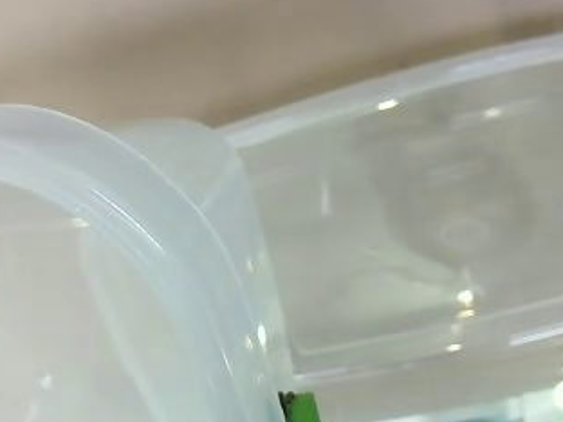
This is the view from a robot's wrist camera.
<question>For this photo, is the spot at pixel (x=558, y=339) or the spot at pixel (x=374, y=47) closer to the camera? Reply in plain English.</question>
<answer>The spot at pixel (x=374, y=47) sits closer.</answer>
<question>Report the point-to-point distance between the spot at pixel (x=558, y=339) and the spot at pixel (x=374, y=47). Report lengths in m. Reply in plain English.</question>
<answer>Around 0.20 m, point to point.</answer>
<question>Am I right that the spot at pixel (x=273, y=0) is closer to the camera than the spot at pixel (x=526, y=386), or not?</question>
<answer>Yes.</answer>
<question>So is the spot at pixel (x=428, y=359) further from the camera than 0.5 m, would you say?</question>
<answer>No.</answer>
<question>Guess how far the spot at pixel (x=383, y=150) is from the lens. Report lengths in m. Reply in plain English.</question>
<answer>I'd estimate 0.33 m.</answer>
